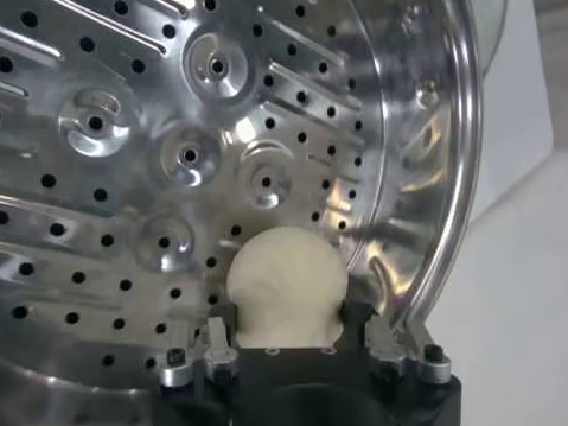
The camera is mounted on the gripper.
How far is the spot at <403, 406> from me, looking through this camera, in cm? A rough figure will do. Answer in a sentence.
That's 14 cm.

How far is the spot at <308, 63> from me, looking through this camera, in cm? A rough figure will do. Answer in a sentence.
That's 24 cm.

How far is the spot at <561, 184> from me, looking through this camera, in cm? A rough figure will do. Answer in a sentence.
That's 59 cm.

How far is the spot at <355, 229> from me, looking through this camera, in cm? A rough figure will do. Answer in a sentence.
That's 27 cm.

How far is the spot at <349, 171> from me, looking through this camera, in cm? A rough figure will do. Answer in a sentence.
That's 27 cm.

How far is the spot at <442, 36> from me, looking through this camera, in cm? A rough figure will do. Answer in a sentence.
That's 21 cm.

How far off is the spot at <355, 229> from the spot at <349, 171>, in cm? A rough figure will do. Answer in a sentence.
My estimate is 4 cm.

Using depth, how far is the spot at <308, 63> from the spot at <442, 36>, in cm? A rough figure will do. Tell me briefly.
About 8 cm.

